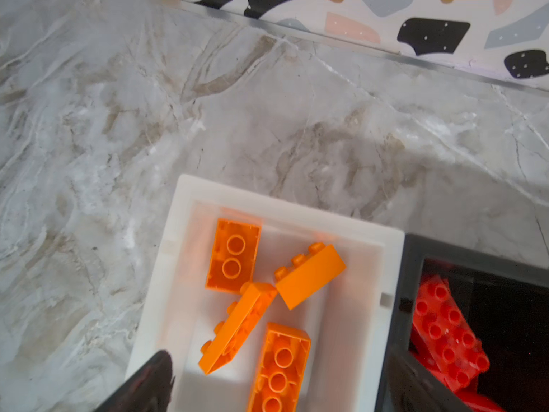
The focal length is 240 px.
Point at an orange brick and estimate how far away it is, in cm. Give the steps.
Pixel: (274, 396)
Edges: (255, 375), (300, 386)
Size in pixels = √((300 - 255)² + (386 - 375)²) = 46 px
Actual size ≈ 3.2 cm
Depth = focal length · actual size / size in pixels = 240 · 3.2 / 46 = 16.7 cm
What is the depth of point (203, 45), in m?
0.21
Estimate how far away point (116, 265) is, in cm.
19.1
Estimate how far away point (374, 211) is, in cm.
20.6
